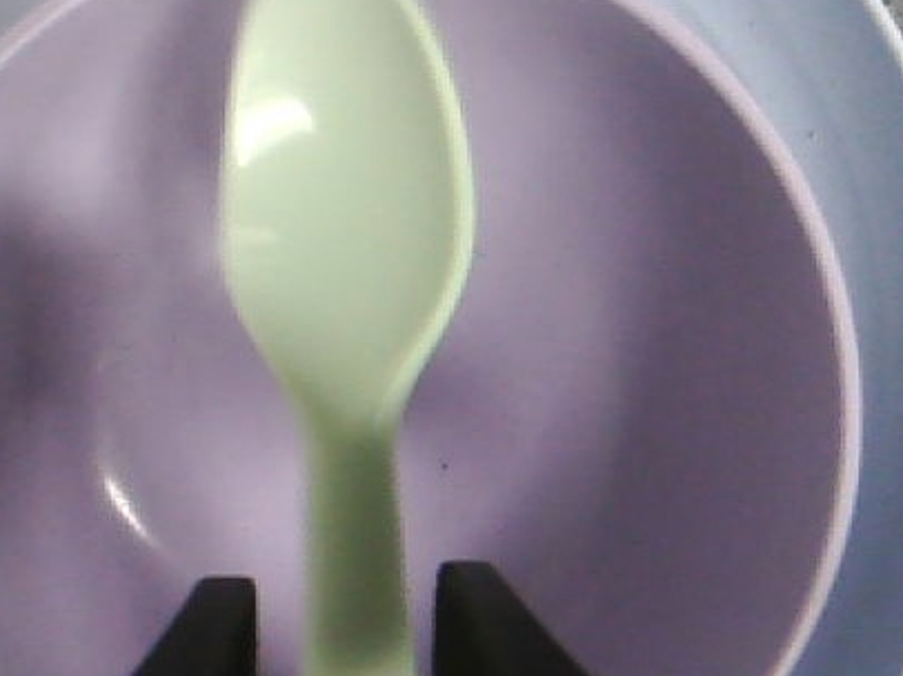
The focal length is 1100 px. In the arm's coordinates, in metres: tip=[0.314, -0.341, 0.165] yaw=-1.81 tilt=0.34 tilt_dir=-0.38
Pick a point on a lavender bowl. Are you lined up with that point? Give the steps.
Lavender bowl: pixel (65, 436)
Going straight down, the gripper lands at: (341, 637)
Gap right in the picture ≈ -0.042 m
Gap up in the picture ≈ 0.015 m
Picture right, in the arm's axes = (cos(yaw), sin(yaw)) = (cos(-1.81), sin(-1.81)) = (-0.237, -0.972)
Picture up, in the arm's axes = (-sin(yaw), cos(yaw)) = (0.972, -0.237)
Move = gap right × picture right + gap up × picture up = -0.042 × (-0.237, -0.972) + 0.015 × (0.972, -0.237) = (0.025, 0.037) m
Target = tip + move = (0.314, -0.341) + (0.025, 0.037) = (0.339, -0.304) m
Length of the move = √(0.025² + 0.037²) = 0.045 m
Lined up (within 0.02 m)? 0.045 ≥ 0.02, so no
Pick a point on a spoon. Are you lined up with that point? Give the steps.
Spoon: pixel (348, 181)
Going straight down, the gripper lands at: (341, 637)
Gap right in the picture ≈ 0.003 m
Gap up in the picture ≈ 0.054 m
Picture right, in the arm's axes = (cos(yaw), sin(yaw)) = (cos(-1.81), sin(-1.81)) = (-0.237, -0.972)
Picture up, in the arm's axes = (-sin(yaw), cos(yaw)) = (0.972, -0.237)
Move = gap right × picture right + gap up × picture up = 0.003 × (-0.237, -0.972) + 0.054 × (0.972, -0.237) = (0.052, -0.016) m
Target = tip + move = (0.314, -0.341) + (0.052, -0.016) = (0.366, -0.357) m
Length of the move = √(0.052² + (-0.016)²) = 0.054 m
Lined up (within 0.02 m)? 0.054 ≥ 0.02, so no
